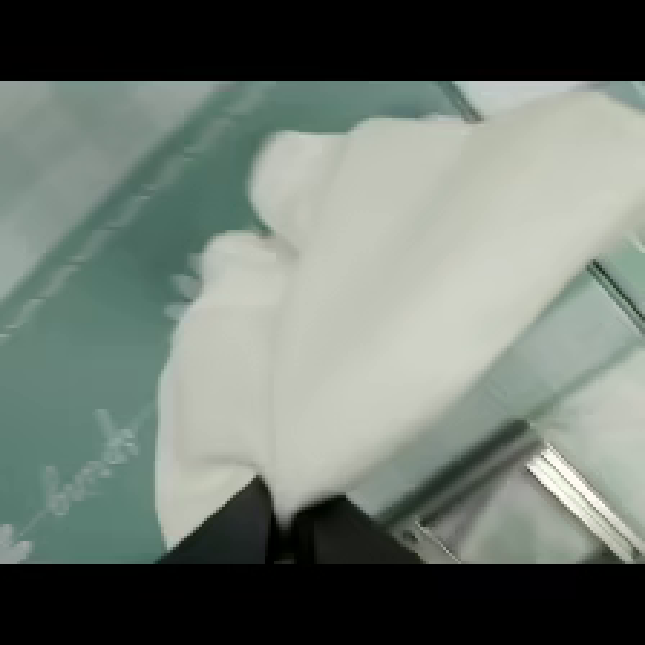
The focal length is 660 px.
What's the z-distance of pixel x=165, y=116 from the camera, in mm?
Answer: About 458 mm
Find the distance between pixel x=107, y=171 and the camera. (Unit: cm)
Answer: About 47.6 cm
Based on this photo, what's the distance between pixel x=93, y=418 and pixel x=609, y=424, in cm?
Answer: About 37.9 cm
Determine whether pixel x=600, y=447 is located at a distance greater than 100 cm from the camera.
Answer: No
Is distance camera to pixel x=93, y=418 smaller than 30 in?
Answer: Yes
